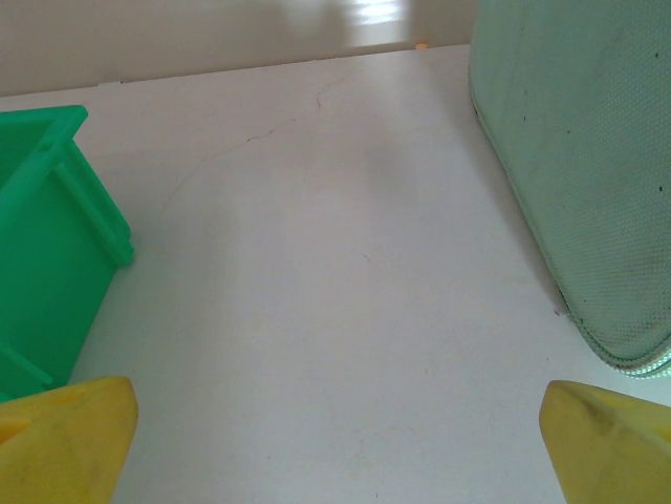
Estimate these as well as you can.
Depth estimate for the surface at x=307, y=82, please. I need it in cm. 35.4
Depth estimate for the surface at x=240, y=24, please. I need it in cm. 38.8
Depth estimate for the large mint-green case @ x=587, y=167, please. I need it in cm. 16.4
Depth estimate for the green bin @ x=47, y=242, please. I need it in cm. 17.0
